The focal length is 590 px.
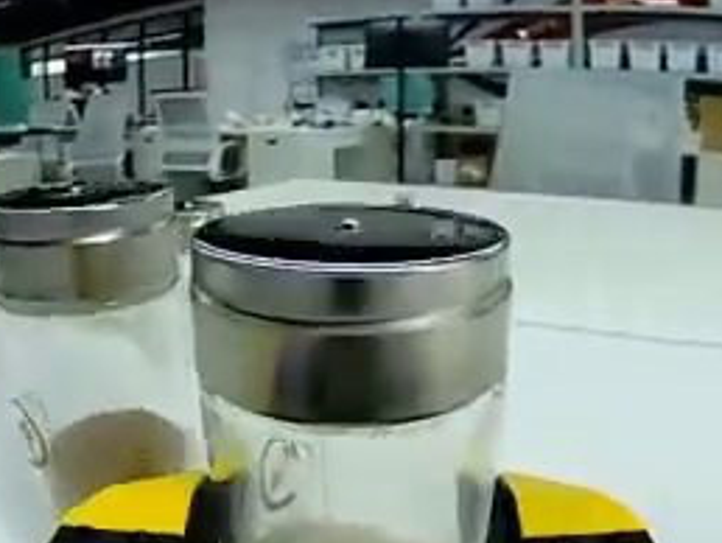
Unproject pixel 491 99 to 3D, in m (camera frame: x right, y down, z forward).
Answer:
(1.210, -1.579, 5.202)

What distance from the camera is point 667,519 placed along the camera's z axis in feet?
0.615

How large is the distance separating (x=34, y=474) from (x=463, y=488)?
0.672 feet

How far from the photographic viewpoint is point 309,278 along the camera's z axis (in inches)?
3.02

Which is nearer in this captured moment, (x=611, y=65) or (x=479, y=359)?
(x=479, y=359)

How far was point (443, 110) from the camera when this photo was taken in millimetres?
5446

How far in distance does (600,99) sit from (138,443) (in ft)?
4.479

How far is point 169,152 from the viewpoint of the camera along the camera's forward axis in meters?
3.830

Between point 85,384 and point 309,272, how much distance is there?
0.284ft

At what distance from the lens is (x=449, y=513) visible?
9.1 cm

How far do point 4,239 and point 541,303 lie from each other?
0.383 meters

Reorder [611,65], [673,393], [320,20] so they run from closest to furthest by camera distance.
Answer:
[673,393], [611,65], [320,20]

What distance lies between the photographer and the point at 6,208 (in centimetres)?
12.6

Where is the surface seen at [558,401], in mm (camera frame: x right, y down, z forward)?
(100, 68, 285)

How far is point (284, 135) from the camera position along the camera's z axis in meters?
3.542

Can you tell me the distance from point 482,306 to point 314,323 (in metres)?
0.025

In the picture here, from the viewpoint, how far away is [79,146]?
2820 millimetres

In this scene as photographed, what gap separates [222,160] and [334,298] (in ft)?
12.294

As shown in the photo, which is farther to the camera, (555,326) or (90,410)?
(555,326)

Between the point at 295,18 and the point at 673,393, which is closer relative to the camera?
the point at 673,393

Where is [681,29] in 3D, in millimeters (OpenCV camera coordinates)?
(2691, -1955, 4089)

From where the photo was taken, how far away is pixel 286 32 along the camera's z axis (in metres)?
5.597

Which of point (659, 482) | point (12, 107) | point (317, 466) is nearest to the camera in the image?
point (317, 466)
